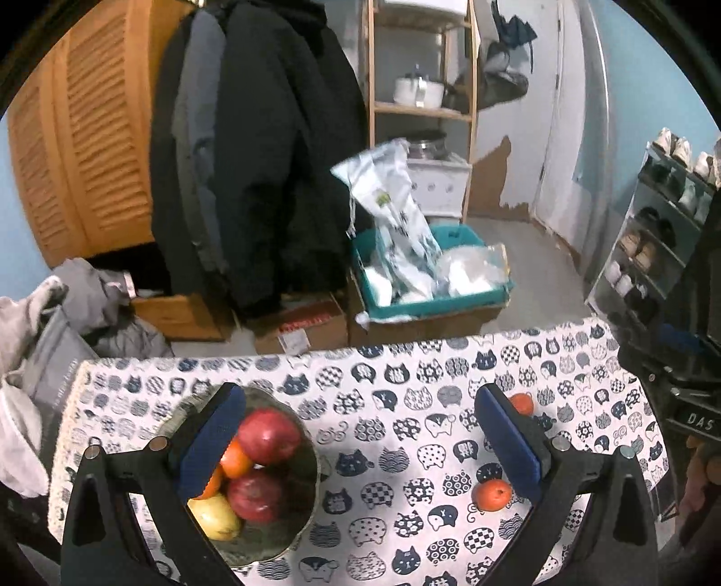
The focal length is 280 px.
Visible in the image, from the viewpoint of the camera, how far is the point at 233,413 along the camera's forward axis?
94mm

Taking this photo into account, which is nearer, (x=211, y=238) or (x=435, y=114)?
(x=211, y=238)

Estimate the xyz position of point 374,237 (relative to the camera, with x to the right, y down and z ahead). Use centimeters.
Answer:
(4.2, -17.7, 71.8)

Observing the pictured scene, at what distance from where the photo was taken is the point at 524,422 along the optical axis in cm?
7.5

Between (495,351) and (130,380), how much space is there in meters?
0.643

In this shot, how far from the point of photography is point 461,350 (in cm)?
41.7

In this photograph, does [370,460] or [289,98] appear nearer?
[370,460]

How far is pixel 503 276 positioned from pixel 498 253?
6.0 cm

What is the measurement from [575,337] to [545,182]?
1.580 m

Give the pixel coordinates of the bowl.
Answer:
[311, 491]

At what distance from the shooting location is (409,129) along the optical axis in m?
0.843

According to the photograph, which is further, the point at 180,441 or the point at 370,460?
the point at 370,460

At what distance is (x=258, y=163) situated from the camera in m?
0.426

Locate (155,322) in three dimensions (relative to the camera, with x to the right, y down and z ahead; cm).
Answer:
(-70.9, 6.5, 77.7)

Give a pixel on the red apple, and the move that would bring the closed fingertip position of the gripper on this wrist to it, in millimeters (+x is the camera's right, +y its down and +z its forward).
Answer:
(269,437), offset (-96, 108, 133)

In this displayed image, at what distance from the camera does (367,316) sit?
568mm

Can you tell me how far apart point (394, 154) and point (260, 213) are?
31.6 centimetres

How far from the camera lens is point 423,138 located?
2.424ft

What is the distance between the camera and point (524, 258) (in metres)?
1.343
